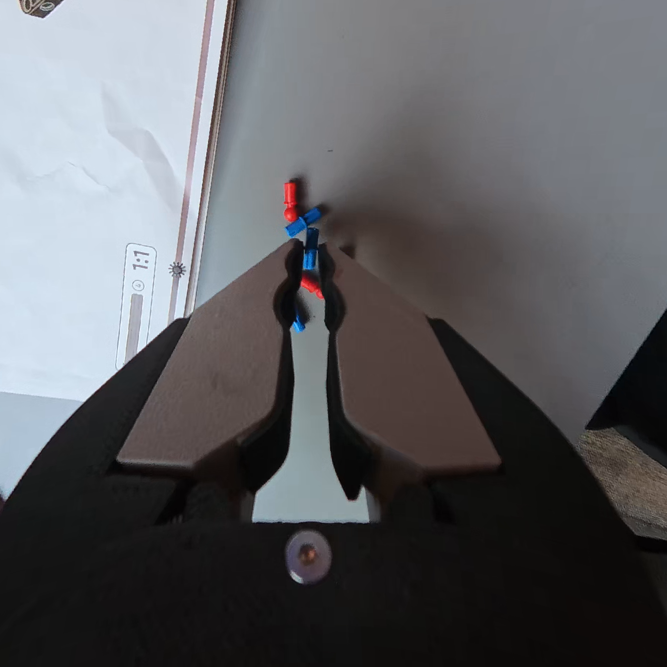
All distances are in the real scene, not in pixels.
The distance from point <655, 121> to point <167, 465> is 0.219 m.
From the look of it, point <286, 389> is 0.079 m from the camera.
The depth of point <167, 465> is 0.066 m.
Relative to the camera, point <577, 219> sits at a depth of 0.175 m.
